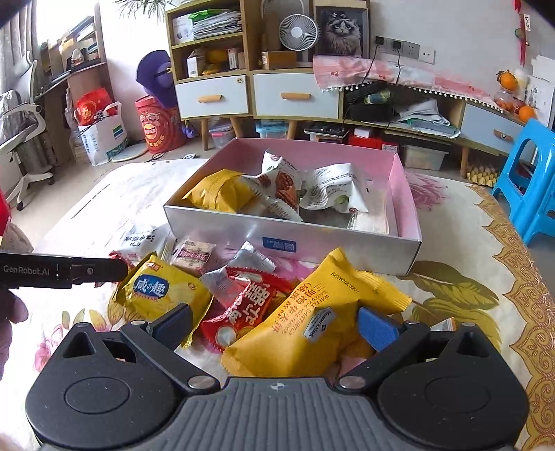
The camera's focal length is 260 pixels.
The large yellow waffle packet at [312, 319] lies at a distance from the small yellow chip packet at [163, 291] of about 5.0 inches.
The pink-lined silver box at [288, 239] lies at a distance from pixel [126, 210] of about 10.4 inches.
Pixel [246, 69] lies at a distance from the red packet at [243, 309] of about 42.0 inches.
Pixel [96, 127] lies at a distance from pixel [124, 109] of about 11.7 inches.
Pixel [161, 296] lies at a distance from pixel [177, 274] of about 1.0 inches.
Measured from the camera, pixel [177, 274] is 8.1 inches away.
